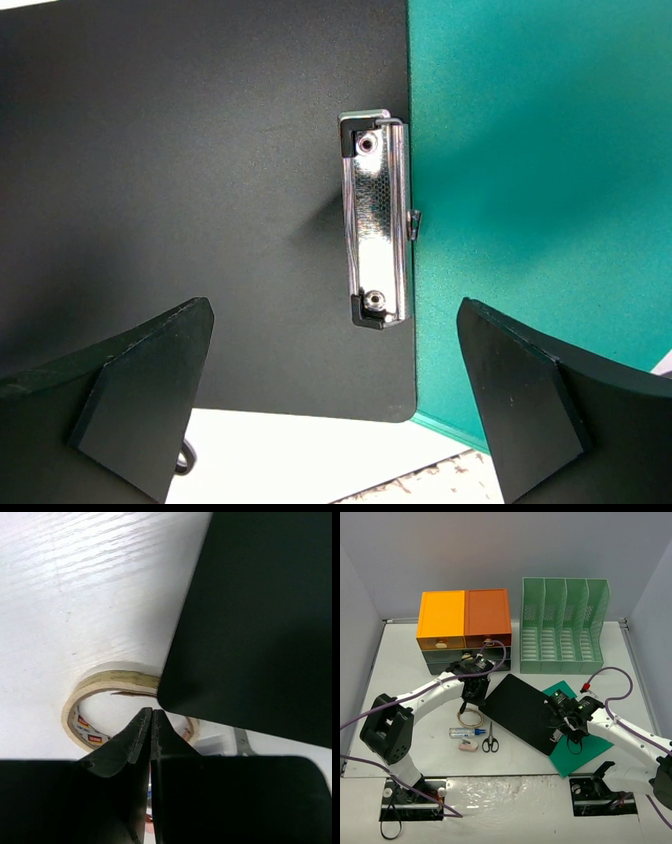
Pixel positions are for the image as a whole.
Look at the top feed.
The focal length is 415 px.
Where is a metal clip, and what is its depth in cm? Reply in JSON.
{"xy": [377, 221], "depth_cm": 17.4}
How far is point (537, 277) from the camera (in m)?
0.185
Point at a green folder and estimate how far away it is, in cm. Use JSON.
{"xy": [525, 210], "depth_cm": 17.6}
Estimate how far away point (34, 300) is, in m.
0.274
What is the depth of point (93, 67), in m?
0.198
